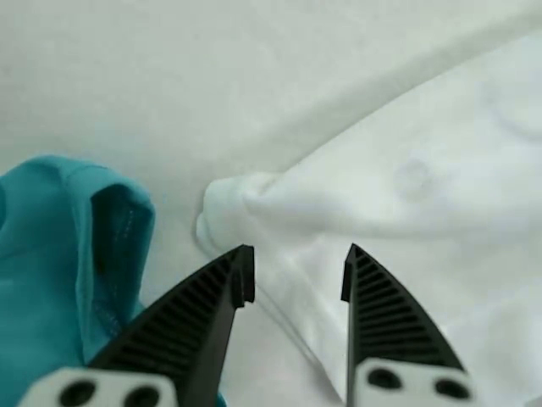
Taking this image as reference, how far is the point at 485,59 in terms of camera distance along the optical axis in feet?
0.405

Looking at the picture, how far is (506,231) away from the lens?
151 mm

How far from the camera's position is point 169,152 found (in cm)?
13.5

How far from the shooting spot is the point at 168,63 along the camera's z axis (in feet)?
0.400

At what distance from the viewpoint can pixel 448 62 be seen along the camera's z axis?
12.4 centimetres

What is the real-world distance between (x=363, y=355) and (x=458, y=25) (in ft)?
0.336

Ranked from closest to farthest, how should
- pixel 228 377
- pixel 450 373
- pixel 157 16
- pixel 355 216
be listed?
pixel 450 373 < pixel 157 16 < pixel 355 216 < pixel 228 377

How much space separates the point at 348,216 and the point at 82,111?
3.97 inches

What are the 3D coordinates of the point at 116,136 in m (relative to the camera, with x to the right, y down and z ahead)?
(-0.053, -0.023, 0.132)

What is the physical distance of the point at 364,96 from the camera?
0.128 m

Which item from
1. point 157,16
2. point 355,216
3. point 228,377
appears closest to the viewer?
point 157,16

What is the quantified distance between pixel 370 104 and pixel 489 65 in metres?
0.039

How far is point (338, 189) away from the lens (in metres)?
0.142

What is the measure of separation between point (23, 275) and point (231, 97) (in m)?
0.097

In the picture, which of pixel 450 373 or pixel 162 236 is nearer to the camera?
pixel 450 373

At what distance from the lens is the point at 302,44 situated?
0.395 ft

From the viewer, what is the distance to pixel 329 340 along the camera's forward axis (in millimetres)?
175

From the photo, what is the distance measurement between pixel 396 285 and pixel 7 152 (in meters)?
0.135

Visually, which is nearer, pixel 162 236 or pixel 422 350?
pixel 422 350

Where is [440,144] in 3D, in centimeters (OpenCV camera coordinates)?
(6.0, -2.0, 13.5)

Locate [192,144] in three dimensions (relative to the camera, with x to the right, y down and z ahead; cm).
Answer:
(-2.7, -2.0, 13.3)

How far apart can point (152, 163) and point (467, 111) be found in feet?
0.361
